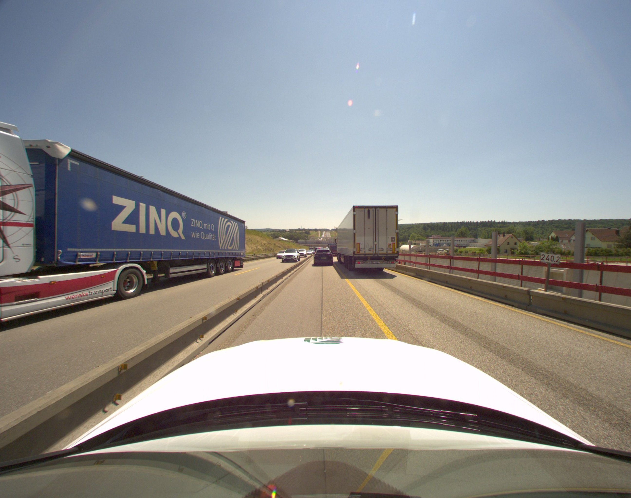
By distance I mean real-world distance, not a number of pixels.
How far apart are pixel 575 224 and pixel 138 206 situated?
1731 centimetres

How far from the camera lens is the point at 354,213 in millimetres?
13211

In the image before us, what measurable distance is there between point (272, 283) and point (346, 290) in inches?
113

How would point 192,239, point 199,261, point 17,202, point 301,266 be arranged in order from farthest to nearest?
point 301,266 > point 199,261 > point 192,239 > point 17,202

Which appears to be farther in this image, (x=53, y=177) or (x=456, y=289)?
(x=456, y=289)

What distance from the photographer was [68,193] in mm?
5840

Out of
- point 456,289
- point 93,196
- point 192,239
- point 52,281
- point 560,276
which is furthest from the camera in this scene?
point 560,276

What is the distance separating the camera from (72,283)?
19.1ft

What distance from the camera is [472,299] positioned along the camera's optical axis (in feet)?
22.7

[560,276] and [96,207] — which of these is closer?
[96,207]

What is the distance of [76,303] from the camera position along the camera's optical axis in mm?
5876

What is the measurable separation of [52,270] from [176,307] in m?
2.66

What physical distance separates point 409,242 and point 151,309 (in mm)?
28762

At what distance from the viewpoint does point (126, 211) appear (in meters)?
7.43

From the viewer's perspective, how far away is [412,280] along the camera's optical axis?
11109 mm

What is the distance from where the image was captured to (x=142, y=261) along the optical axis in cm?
804

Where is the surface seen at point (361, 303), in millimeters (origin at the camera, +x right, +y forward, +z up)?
(1127, 6434, -1512)

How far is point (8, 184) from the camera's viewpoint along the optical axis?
468 centimetres

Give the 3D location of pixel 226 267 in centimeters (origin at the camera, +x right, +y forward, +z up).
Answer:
(-609, 1531, -129)

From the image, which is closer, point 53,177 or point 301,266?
point 53,177

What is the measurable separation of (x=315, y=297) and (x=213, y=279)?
7.35 meters

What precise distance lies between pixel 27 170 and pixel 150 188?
143 inches

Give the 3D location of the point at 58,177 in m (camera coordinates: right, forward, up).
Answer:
(-6.12, 5.53, 1.62)
